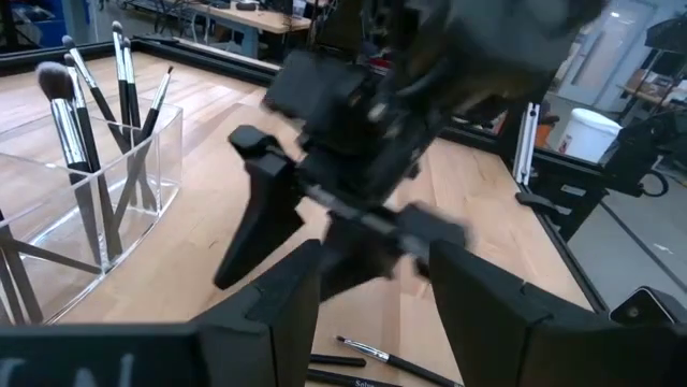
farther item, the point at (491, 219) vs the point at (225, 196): point at (491, 219)
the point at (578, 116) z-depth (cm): 270
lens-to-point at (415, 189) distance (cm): 45
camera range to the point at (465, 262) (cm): 9
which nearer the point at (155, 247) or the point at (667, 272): point at (155, 247)
